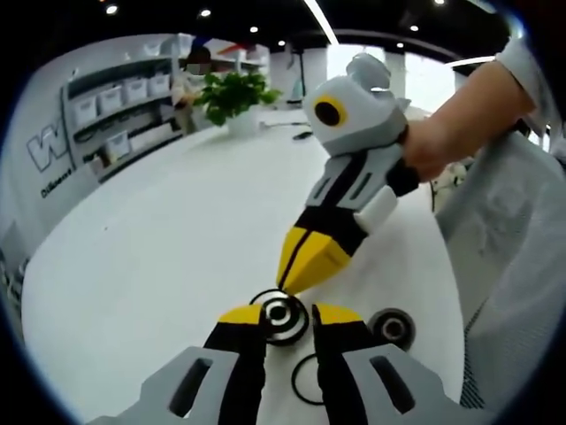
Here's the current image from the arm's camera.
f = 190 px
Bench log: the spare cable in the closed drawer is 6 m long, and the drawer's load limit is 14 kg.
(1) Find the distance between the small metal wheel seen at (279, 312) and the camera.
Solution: 127 mm
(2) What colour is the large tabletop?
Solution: White
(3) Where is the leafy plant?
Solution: The leafy plant is in a pot on the table, towards the far end.
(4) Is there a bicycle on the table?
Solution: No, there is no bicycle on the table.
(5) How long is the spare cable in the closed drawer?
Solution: The spare cable is 6 m long.
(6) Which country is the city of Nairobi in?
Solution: Nairobi is in Kenya.
